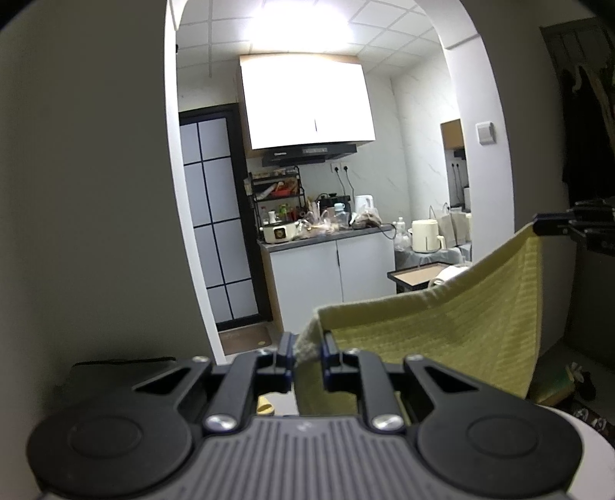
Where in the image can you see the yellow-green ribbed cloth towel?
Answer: column 442, row 339
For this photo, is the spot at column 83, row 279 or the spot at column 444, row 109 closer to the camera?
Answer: The spot at column 83, row 279.
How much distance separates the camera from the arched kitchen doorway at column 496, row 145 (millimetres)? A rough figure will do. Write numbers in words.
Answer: Eight hundred fifty-nine millimetres.
